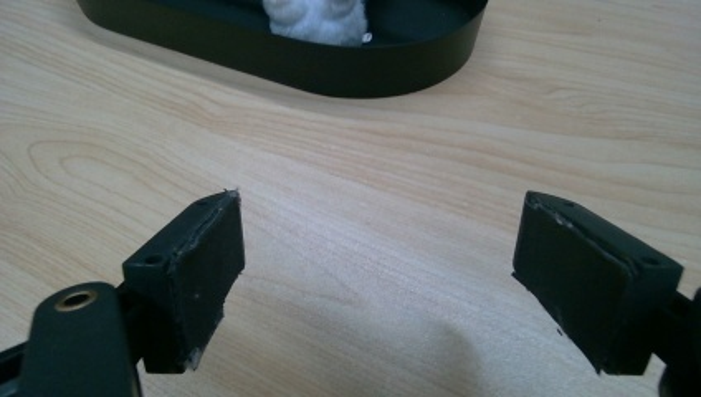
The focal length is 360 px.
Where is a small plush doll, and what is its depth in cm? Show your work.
Position in the image: (318, 20)
Endpoints: (270, 23), (366, 23)
Size in pixels = 366 - 270 = 96 px
Actual size: about 5.5 cm
Depth = focal length * actual size / size in pixels = 360 * 5.5 / 96 = 20.6 cm
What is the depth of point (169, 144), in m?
0.171
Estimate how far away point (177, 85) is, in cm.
20.0
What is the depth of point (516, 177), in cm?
16.0
